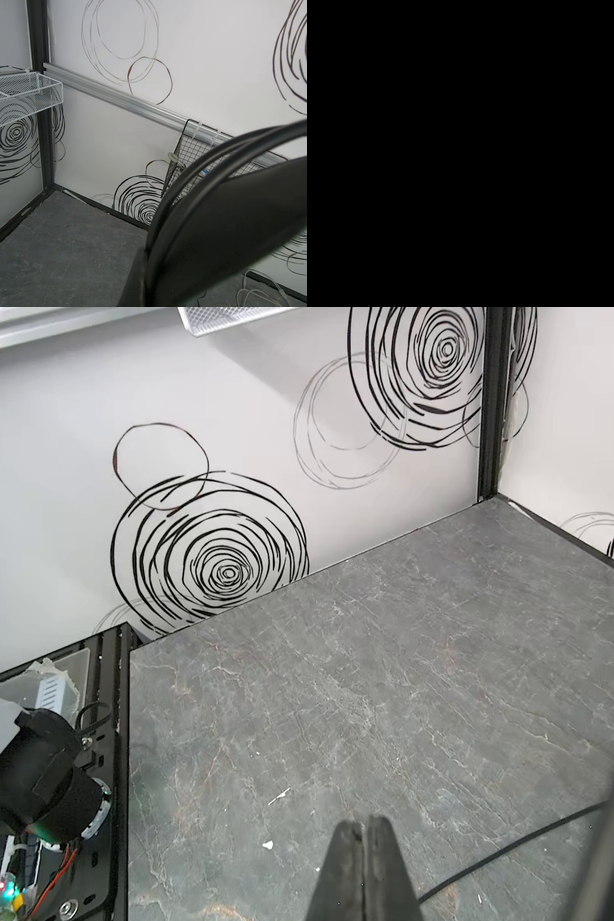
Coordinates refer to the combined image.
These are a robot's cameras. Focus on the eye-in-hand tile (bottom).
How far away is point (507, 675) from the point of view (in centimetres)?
44.2

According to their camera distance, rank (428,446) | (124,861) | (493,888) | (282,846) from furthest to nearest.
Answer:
(428,446), (124,861), (282,846), (493,888)

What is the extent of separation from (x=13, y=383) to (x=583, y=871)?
2.476 ft

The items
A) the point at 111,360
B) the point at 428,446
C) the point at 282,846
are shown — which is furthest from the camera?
the point at 428,446

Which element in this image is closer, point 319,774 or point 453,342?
point 319,774

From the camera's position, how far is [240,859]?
1.274ft

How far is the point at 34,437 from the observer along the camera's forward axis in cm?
53.7

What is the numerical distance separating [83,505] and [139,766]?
34.8cm

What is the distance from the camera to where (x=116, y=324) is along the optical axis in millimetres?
496

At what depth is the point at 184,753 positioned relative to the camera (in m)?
0.493

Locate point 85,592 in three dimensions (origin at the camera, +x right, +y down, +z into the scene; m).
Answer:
(-0.340, -0.031, 0.662)

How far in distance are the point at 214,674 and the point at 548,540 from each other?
1.843 feet

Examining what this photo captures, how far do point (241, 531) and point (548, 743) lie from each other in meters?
0.539

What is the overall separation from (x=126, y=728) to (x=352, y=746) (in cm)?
30.4

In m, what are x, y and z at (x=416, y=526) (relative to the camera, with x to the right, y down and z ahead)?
(0.230, -0.169, 0.782)

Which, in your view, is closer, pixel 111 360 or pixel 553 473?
pixel 111 360

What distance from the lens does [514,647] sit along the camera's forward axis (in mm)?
467

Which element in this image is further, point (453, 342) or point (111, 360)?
point (453, 342)

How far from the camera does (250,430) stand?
1.966 feet

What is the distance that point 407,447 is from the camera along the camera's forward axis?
0.685 meters

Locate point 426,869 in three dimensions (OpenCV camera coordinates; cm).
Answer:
(10.8, 21.4, 33.5)

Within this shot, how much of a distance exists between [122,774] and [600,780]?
0.524 metres

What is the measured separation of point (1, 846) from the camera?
467 millimetres
